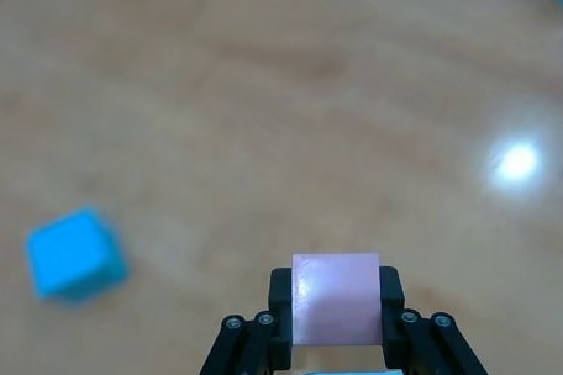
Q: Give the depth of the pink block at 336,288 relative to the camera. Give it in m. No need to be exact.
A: The pink block at 336,288 sits 0.16 meters from the camera.
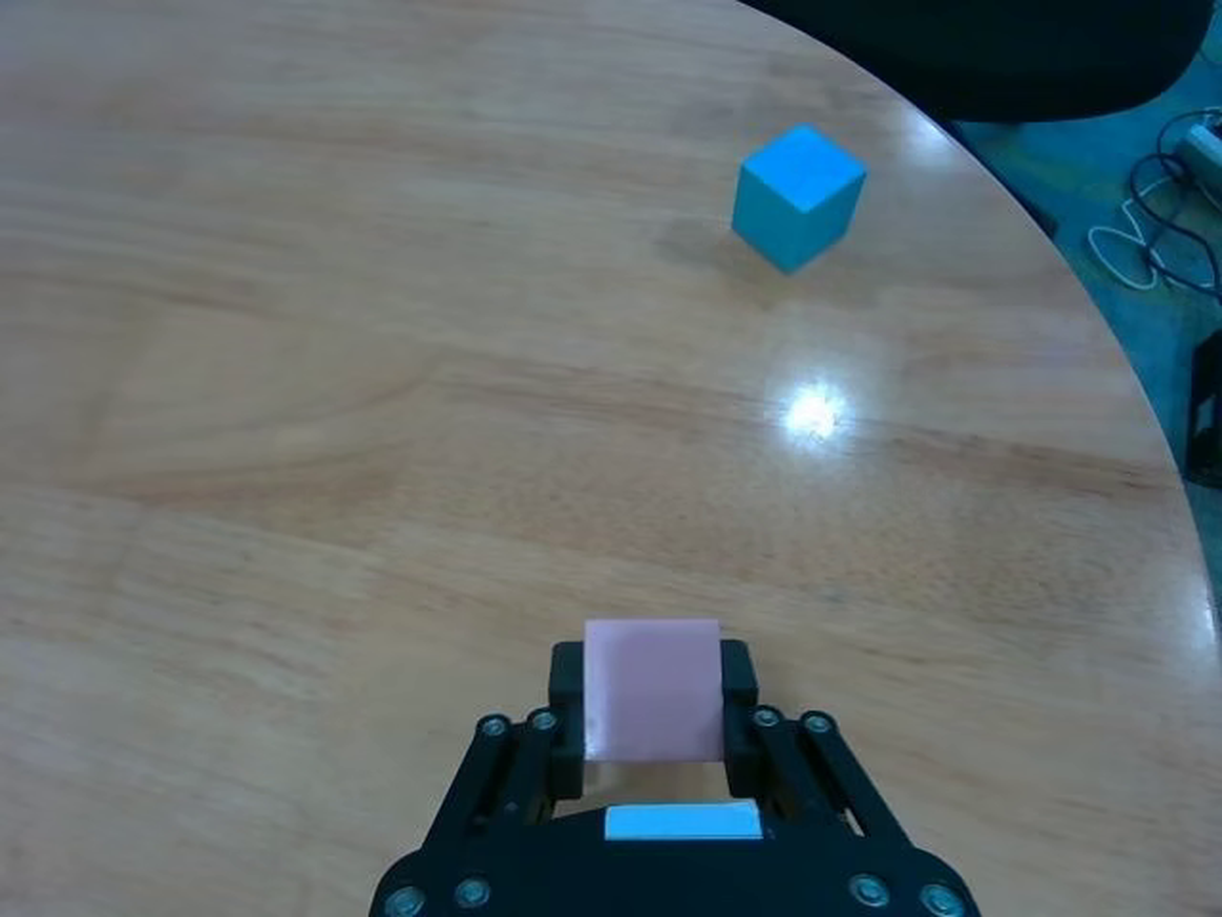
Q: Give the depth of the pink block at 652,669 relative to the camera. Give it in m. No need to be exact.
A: The pink block at 652,669 sits 0.16 meters from the camera.
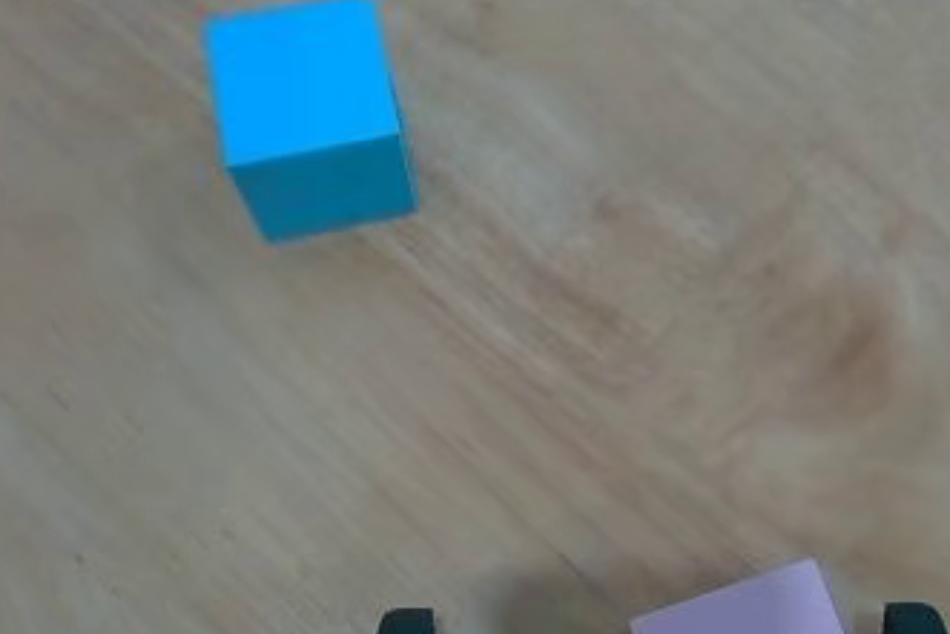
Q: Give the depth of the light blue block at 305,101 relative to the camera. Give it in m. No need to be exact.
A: The light blue block at 305,101 sits 0.19 meters from the camera.
